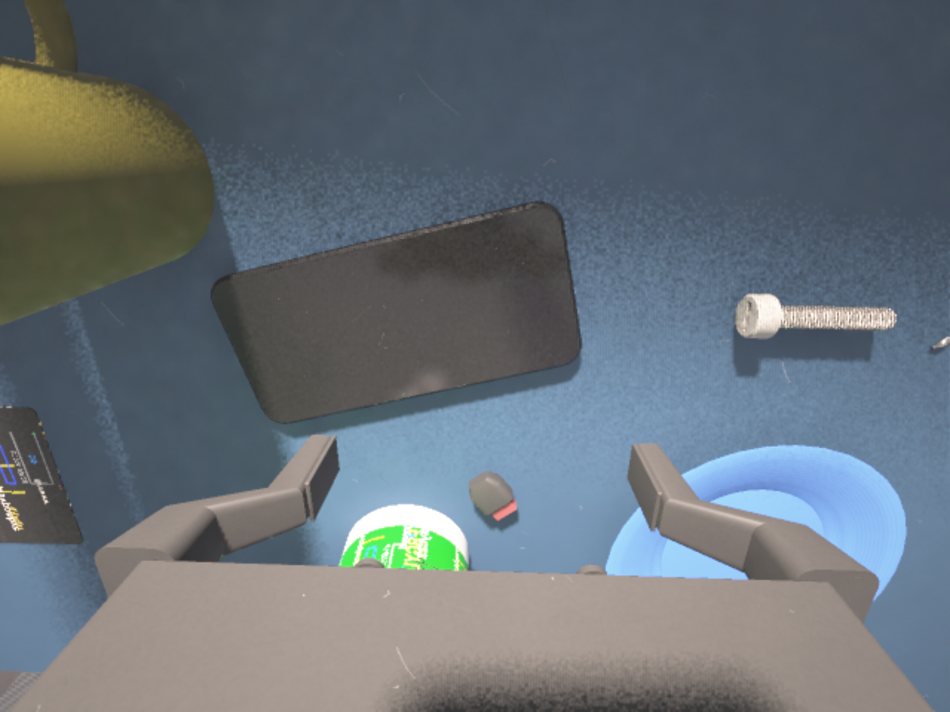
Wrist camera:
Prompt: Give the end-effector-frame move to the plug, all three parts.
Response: 0.004 m to the right; 0.085 m down; 0.095 m forward

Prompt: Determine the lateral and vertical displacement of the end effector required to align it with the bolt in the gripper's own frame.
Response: 0.117 m to the right; 0.011 m up

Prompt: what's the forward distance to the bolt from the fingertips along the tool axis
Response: Roughly 0.089 m

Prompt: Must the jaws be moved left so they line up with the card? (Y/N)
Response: Y

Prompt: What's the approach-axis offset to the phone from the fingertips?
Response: Roughly 0.093 m

